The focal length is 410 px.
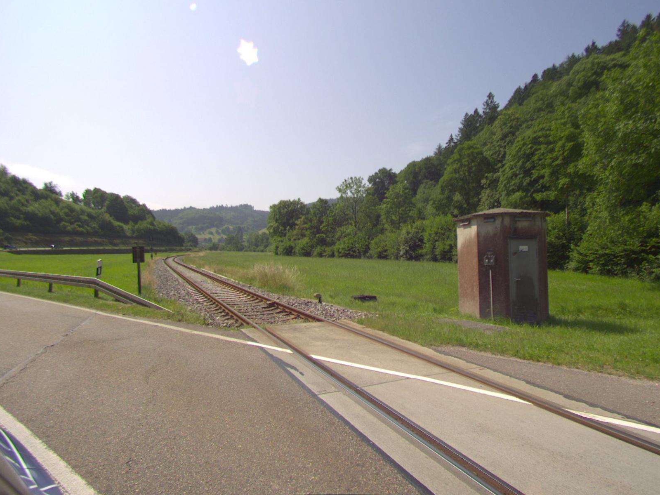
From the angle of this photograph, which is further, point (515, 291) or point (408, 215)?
point (408, 215)

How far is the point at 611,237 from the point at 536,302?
16.5 meters

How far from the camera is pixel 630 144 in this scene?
18087 millimetres

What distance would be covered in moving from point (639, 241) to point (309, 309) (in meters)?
22.3

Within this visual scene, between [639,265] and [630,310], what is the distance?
40.8 ft

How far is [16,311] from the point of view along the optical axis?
426 inches

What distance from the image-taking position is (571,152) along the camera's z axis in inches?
1217

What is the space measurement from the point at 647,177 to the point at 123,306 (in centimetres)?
2324

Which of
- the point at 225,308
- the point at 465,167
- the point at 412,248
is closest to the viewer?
the point at 225,308

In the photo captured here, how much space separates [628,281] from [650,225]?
371cm

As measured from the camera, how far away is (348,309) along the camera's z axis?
464 inches

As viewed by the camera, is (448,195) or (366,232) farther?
(366,232)

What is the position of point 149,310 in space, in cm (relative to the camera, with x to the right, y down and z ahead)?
(-422, 144, 978)

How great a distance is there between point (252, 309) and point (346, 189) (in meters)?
69.2

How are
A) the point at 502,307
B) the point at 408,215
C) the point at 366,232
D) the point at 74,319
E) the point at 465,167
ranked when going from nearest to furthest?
the point at 502,307 → the point at 74,319 → the point at 465,167 → the point at 408,215 → the point at 366,232

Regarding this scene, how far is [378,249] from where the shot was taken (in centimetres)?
7002

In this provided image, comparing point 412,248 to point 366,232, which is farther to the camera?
point 366,232

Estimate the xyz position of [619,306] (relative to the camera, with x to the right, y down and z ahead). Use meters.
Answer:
(10.18, 2.02, 14.19)

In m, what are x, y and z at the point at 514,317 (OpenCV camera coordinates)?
(3.92, 1.43, 8.63)

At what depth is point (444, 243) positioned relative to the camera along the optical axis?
52574mm

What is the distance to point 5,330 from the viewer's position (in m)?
8.02

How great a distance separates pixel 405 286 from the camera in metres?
21.6

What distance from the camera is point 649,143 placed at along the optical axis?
20.7 meters
